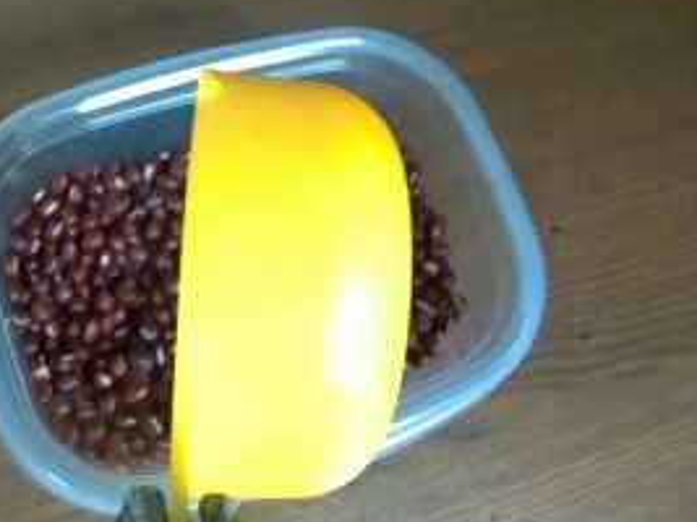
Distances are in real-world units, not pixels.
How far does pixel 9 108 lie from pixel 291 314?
0.240m

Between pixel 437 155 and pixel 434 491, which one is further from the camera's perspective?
pixel 434 491

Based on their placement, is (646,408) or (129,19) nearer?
(129,19)

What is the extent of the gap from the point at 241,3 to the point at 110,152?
0.118m

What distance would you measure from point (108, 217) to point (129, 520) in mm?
181

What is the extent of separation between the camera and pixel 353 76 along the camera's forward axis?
26.4cm

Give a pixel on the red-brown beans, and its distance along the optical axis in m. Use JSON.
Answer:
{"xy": [97, 291], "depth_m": 0.248}

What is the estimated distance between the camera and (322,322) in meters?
0.092

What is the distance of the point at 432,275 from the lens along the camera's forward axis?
10.81 inches

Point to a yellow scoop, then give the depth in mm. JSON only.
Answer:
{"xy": [291, 291], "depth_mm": 91}

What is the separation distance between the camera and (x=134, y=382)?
238 mm

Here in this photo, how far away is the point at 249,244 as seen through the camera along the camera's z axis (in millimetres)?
91

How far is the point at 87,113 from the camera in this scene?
0.224 meters

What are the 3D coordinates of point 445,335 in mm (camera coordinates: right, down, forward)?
(27, 22, 265)

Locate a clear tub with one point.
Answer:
[6,369]

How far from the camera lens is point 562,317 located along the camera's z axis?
0.342 meters

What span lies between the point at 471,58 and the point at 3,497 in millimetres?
248

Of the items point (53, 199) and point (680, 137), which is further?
point (680, 137)

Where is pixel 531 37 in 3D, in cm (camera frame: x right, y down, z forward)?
(7.5, -9.5, 37.5)

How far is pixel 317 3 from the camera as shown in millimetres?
346
